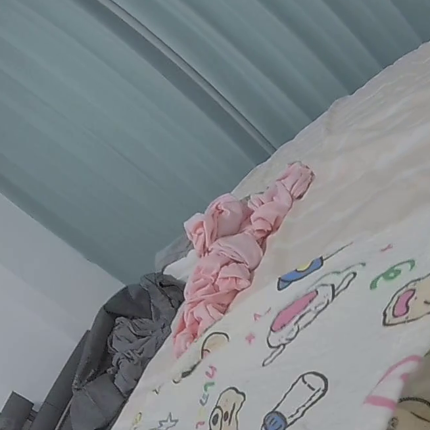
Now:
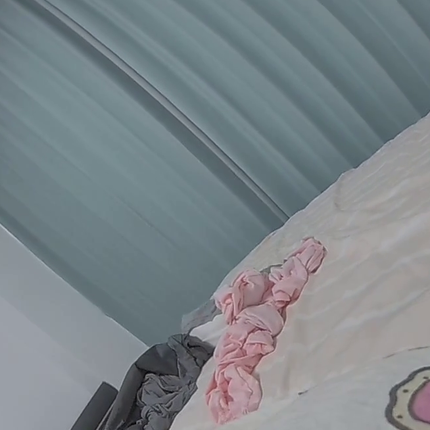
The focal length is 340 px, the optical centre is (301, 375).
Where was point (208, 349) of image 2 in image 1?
[181, 287]
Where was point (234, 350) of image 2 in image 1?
[205, 286]
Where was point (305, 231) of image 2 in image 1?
[293, 158]
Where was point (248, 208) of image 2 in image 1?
[235, 142]
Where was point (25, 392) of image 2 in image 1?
[8, 345]
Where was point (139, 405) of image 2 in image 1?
[110, 352]
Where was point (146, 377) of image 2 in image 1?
[117, 321]
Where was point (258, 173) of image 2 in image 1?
[244, 102]
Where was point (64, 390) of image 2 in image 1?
[48, 340]
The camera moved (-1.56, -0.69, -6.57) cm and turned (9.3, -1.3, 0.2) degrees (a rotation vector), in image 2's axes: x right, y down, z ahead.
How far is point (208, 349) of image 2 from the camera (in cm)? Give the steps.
In image 1: (181, 287)
Lens distortion: too large to triangulate
Depth ≈ 75.9 cm
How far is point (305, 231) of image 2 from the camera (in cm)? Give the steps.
In image 1: (293, 158)
Lens distortion: too large to triangulate
Depth ≈ 89.9 cm
